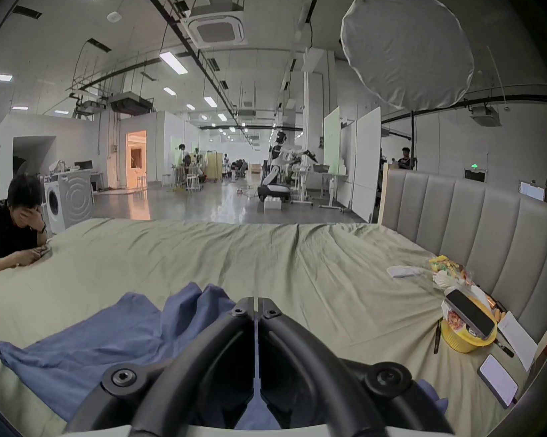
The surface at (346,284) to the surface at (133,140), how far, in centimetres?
832.4 centimetres
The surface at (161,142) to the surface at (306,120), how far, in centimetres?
520.3 centimetres
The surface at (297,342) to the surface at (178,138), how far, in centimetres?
820.2 centimetres
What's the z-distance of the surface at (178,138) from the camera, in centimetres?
654.1 centimetres
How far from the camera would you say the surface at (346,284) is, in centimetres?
49.0 centimetres
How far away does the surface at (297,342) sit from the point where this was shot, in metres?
0.066 metres
